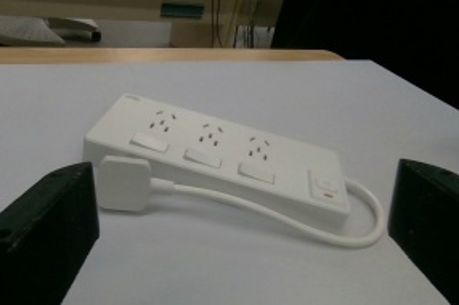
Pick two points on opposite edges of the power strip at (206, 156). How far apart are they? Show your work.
Actual span: about 20.9 cm
Opposite edges: (97, 125), (347, 196)
Span in pixels = sqrt((347 - 97)^2 + (196 - 125)^2) = 260 px
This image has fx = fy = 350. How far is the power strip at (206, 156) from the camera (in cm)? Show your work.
Depth = focal length * actual span / span in pixels = 350 * 20.9 / 260 = 28.1 cm
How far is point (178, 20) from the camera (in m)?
1.566
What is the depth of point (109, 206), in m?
0.244
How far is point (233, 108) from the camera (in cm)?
40.8
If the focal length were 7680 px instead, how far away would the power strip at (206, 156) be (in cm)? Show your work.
Depth = focal length * actual span / span in pixels = 7680 * 20.9 / 260 = 617.4 cm
